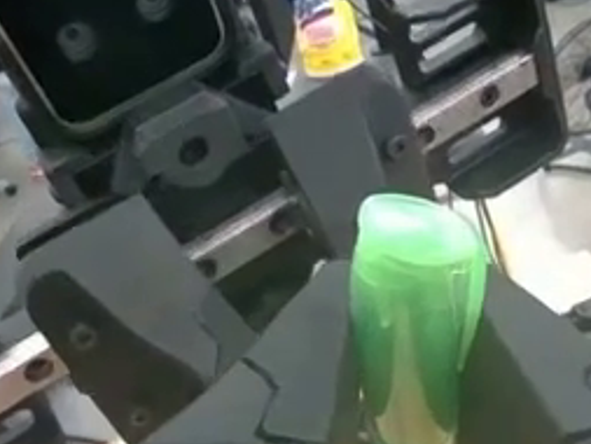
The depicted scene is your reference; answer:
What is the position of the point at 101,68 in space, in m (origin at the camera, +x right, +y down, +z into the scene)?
(-0.042, -0.033, 0.163)

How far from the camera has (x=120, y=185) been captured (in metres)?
0.164

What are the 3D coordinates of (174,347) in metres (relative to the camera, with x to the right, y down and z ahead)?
(-0.022, 0.023, 0.142)

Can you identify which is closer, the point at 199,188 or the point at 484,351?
the point at 484,351

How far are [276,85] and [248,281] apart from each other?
0.154 feet

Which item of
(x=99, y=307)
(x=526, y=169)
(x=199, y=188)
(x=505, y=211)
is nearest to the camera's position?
(x=99, y=307)

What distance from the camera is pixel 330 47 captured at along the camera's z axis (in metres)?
1.280

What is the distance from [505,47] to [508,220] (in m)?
2.606

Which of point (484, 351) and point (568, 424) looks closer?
point (568, 424)

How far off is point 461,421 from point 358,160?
7.3 centimetres

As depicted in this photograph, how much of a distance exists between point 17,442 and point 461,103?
0.131m

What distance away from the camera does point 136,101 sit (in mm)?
168

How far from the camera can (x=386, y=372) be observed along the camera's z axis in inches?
3.76

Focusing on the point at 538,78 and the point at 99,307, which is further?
the point at 538,78

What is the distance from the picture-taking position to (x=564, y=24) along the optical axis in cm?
443.2

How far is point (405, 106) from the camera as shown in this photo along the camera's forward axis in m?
0.162

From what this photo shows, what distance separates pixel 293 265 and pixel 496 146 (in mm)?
68

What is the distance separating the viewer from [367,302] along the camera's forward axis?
0.094 m

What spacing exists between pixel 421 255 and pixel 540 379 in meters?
0.023

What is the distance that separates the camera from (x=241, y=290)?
18.2 cm

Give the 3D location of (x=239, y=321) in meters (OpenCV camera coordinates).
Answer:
(-0.010, 0.018, 0.144)

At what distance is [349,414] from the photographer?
8.8 cm

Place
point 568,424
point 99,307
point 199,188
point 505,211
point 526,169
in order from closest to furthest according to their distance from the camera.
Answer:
point 568,424, point 99,307, point 199,188, point 526,169, point 505,211
